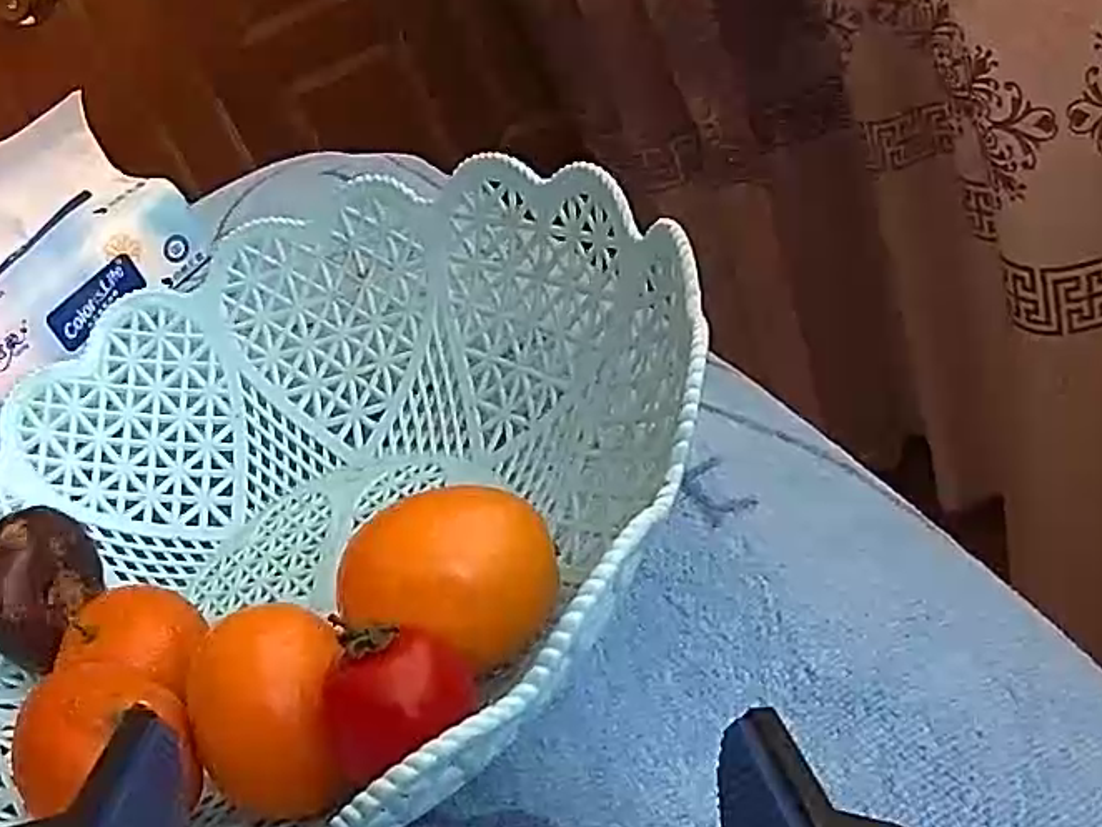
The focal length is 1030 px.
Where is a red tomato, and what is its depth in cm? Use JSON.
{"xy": [402, 683], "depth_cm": 16.4}
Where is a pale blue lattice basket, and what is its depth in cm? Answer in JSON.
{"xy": [383, 345], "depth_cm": 28.6}
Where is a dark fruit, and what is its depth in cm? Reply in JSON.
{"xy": [40, 561], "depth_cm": 23.0}
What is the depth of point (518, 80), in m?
1.24
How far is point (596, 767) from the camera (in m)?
0.18
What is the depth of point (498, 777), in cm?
18.6
